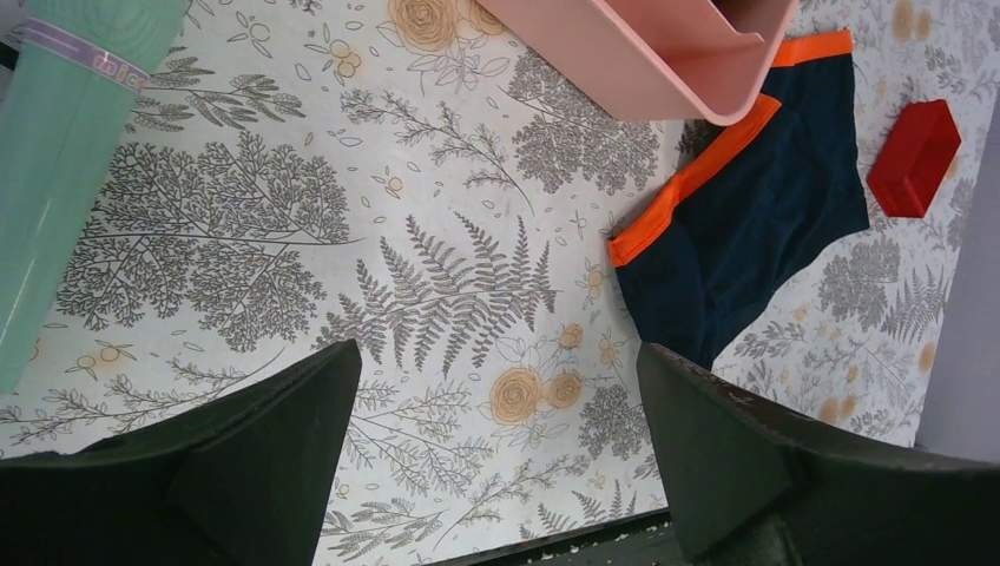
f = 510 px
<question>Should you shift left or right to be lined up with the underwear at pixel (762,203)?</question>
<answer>Right.</answer>
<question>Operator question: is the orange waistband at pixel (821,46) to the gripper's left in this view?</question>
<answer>No.</answer>
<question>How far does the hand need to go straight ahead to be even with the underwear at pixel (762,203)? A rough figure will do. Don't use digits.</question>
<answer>Two hundred thirty-five millimetres.</answer>
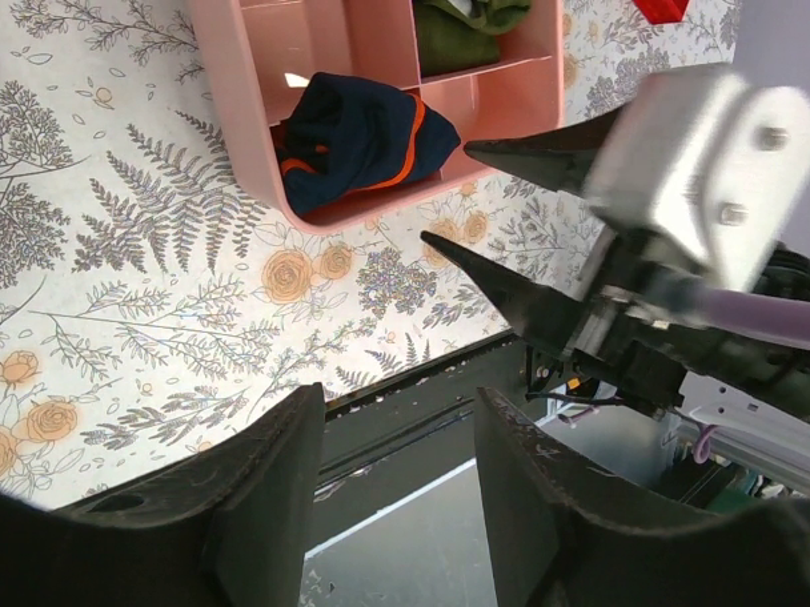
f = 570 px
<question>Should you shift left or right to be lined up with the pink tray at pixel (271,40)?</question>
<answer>Left.</answer>
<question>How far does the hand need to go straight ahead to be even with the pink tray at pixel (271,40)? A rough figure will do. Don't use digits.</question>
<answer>Two hundred eighty-six millimetres.</answer>
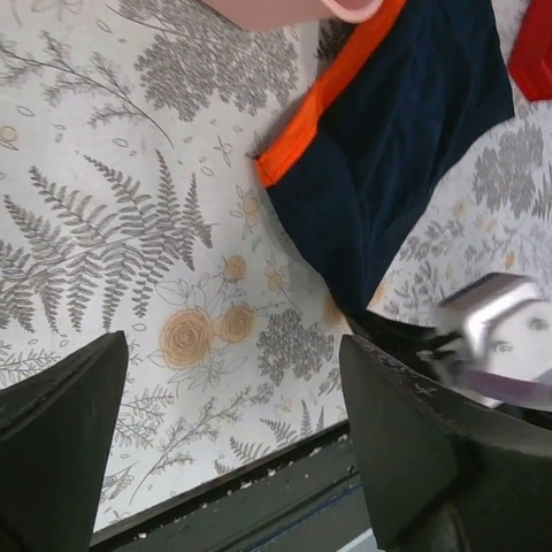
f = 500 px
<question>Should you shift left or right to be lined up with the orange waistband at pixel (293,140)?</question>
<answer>Right.</answer>
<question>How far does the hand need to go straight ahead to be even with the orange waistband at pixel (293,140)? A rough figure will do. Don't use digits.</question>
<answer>Two hundred one millimetres.</answer>
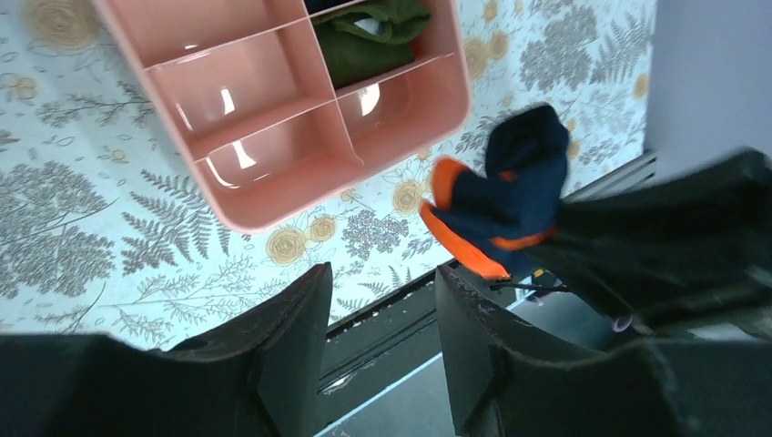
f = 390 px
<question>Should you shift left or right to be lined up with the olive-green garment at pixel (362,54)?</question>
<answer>Left.</answer>
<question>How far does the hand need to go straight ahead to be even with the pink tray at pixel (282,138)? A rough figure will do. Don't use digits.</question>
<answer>Two hundred six millimetres.</answer>
